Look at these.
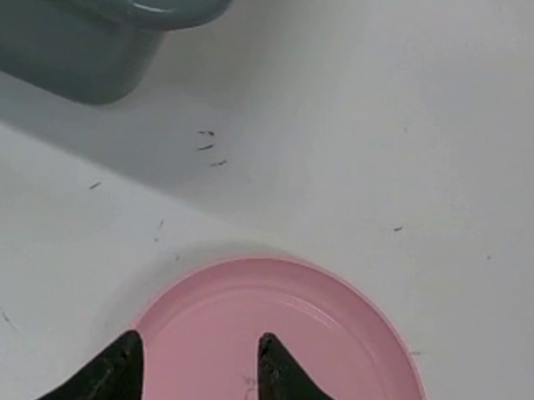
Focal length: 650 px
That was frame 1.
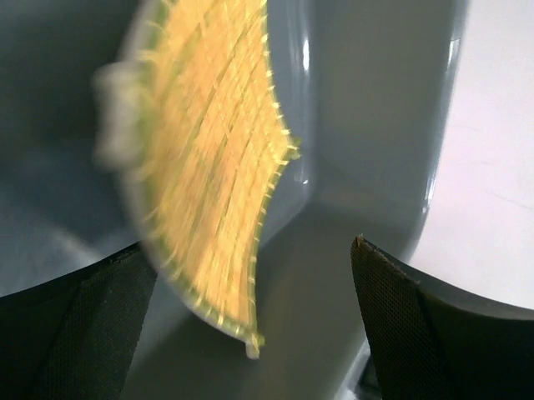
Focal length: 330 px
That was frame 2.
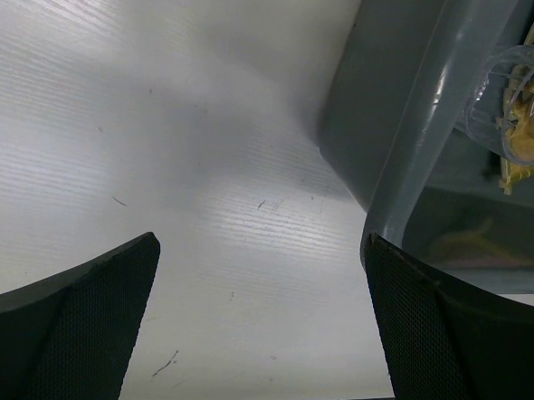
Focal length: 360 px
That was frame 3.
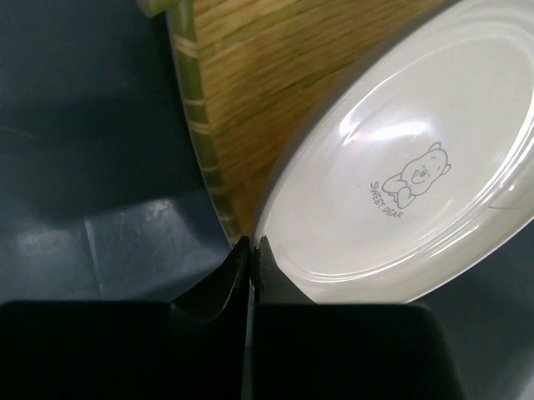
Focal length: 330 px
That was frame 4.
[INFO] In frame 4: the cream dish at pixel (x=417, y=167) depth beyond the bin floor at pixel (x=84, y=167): 0.035 meters
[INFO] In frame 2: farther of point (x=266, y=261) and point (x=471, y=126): point (x=471, y=126)
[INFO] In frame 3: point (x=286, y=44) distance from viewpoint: 0.259 meters
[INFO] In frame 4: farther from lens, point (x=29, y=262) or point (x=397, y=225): point (x=397, y=225)
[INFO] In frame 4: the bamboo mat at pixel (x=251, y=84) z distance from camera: 0.146 meters
